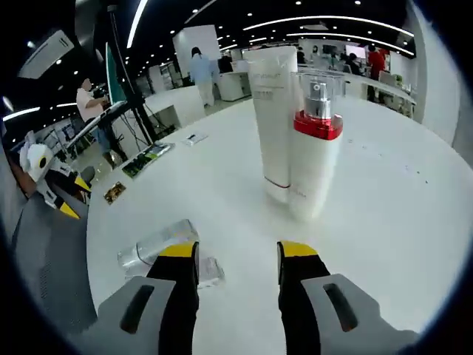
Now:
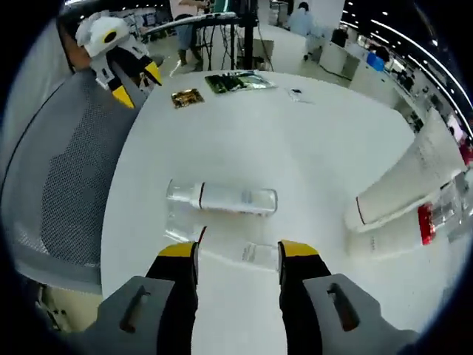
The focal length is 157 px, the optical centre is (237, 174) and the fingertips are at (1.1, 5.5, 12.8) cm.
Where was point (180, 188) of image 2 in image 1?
[124, 254]
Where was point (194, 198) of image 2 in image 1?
[135, 255]
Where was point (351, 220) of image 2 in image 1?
[277, 196]
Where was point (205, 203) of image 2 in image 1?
[145, 255]
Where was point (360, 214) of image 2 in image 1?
[277, 185]
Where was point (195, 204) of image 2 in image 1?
[138, 260]
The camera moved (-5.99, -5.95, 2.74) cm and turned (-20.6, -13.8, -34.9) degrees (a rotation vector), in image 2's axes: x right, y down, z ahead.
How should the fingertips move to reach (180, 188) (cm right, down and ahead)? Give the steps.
Match in image 1: (124, 254)
Lens distortion: significant, but it mostly cancels in the depth
With the camera's turn undone = (124, 254) rotated by (20.6, 13.8, 34.9) degrees = (170, 135)
Shift in y = 135 - 188 = -53 px
Pixels from centre = 135 - 174 = -39 px
Depth = (focal length * move down - pixels from centre * move ahead) / shift = (157 * (-5.95) - (-39) * 2.74) / (-53) = (-934.15 - (-106.86)) / (-53) = -827.29 / (-53) = 15.6 cm
Right of the camera ≈ -6.0 cm
Down from the camera ≈ 1.5 cm
Offset = (right, down, depth) - fingertips = (-6.0, 1.5, 15.6) - (1.1, 5.5, 12.8) = (-7.1, -4.0, 2.8) cm
Is that point where the fingertips would close? no
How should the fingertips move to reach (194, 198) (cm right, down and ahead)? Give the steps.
Match in image 1: (135, 255)
Lens distortion: significant, but it mostly cancels in the depth
With the camera's turn undone = (135, 255) rotated by (20.6, 13.8, 34.9) degrees = (177, 141)
Shift in y = 141 - 198 = -57 px
Pixels from centre = 141 - 174 = -33 px
Depth = (focal length * move down - pixels from centre * move ahead) / shift = (157 * (-5.95) - (-33) * 2.74) / (-57) = (-934.15 - (-90.42)) / (-57) = -843.73 / (-57) = 14.8 cm
Right of the camera ≈ -4.2 cm
Down from the camera ≈ 2.4 cm
Offset = (right, down, depth) - fingertips = (-4.2, 2.4, 14.8) - (1.1, 5.5, 12.8) = (-5.3, -3.1, 2.0) cm
Is that point where the fingertips would close? no
